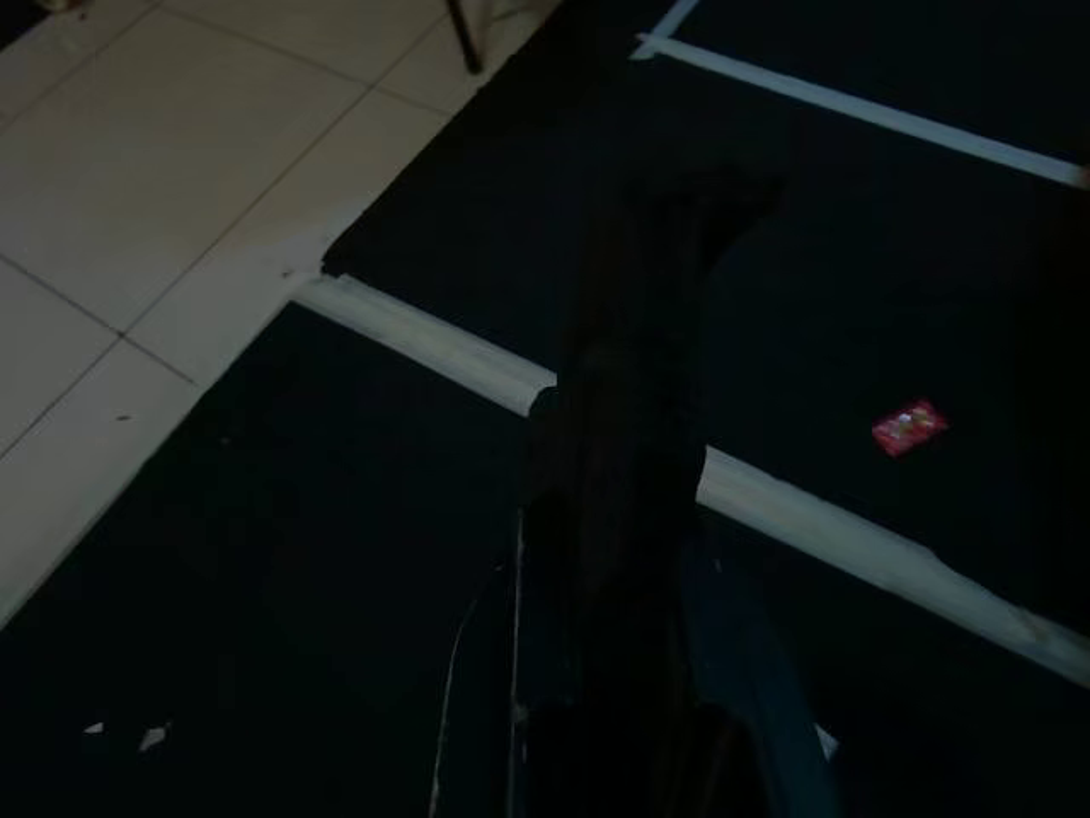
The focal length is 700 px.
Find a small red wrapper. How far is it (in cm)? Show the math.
Location: (910, 428)
Opposite edges: (877, 445), (937, 412)
Apparent span = √((937 − 877)² + (445 − 412)²) = 68 px
True span ≈ 8.1 cm
Depth = focal length × true span ÷ apparent span = 700 × 8.1 ÷ 68 = 83.4 cm
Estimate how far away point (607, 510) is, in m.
0.078
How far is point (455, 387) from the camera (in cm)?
87.1
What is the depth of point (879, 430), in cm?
78.8
